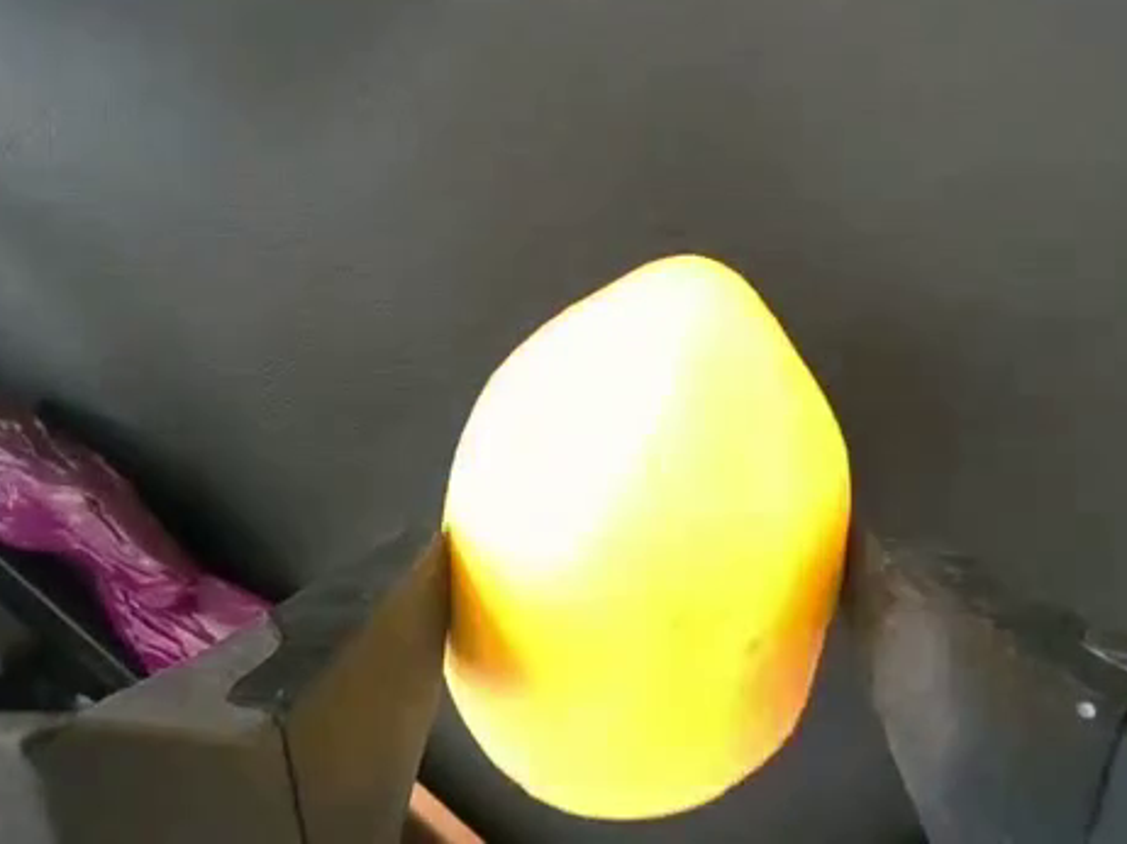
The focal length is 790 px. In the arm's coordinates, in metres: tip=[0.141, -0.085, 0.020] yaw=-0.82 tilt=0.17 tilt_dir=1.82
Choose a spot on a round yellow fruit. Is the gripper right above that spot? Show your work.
Round yellow fruit: at (647, 511)
Where the gripper would land: (648, 551)
Offset right in the picture ≈ 0.000 m
Offset up in the picture ≈ 0.013 m
Picture right, in the arm's axes = (cos(yaw), sin(yaw)) = (cos(-0.82), sin(-0.82)) = (0.682, -0.731)
Picture up, in the arm's axes = (-sin(yaw), cos(yaw)) = (0.731, 0.682)
Move = offset right · picture right + offset up · picture up = 0.000 · (0.682, -0.731) + 0.013 · (0.731, 0.682) = (0.010, 0.009) m
Goal = tip + move = (0.141, -0.085) + (0.010, 0.009) = (0.151, -0.076) m
Distance to move = √(0.010² + 0.009²) = 0.013 m
Lined up (within 0.02 m)? 0.013 < 0.02, so yes
